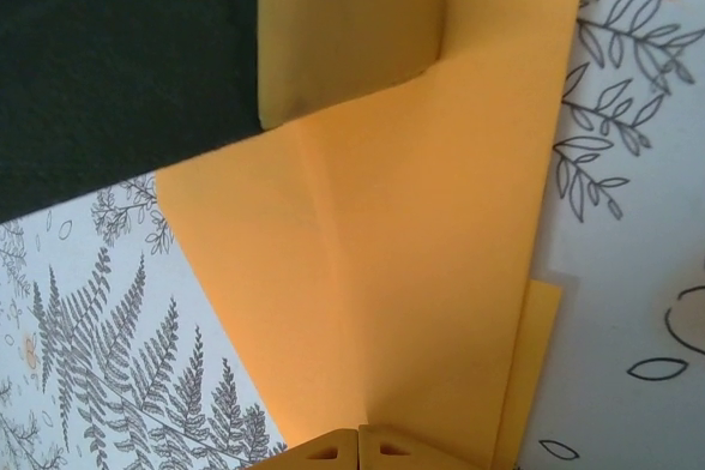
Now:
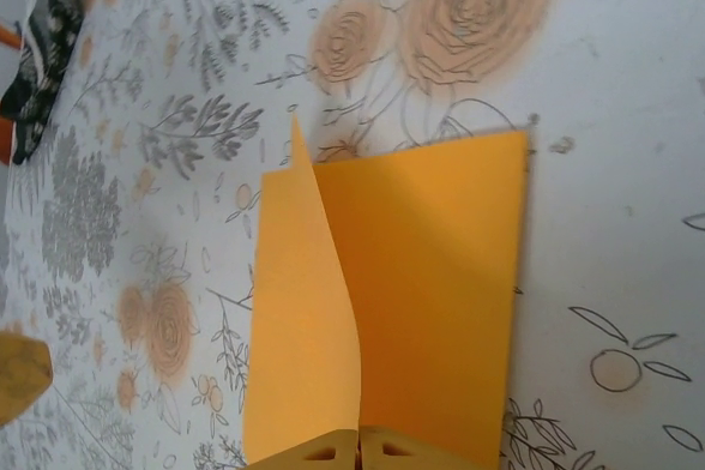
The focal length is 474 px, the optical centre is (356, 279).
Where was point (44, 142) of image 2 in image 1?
out of view
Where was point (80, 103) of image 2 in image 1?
out of view
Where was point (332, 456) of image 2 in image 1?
on the gripper
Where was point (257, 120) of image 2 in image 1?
out of view
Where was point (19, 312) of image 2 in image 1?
out of view
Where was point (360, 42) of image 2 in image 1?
out of view
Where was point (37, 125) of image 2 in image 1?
out of view
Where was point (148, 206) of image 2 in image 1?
out of view
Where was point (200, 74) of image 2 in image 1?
out of view
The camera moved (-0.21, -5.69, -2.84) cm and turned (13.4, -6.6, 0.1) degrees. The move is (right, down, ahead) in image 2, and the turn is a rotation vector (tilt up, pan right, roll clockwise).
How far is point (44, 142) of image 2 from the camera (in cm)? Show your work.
Same point in image 1: out of view, so can't triangulate
Depth by eye ≈ 36.5 cm
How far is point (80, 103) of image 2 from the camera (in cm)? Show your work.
Same point in image 1: out of view, so can't triangulate
Depth by eye ≈ 30.8 cm
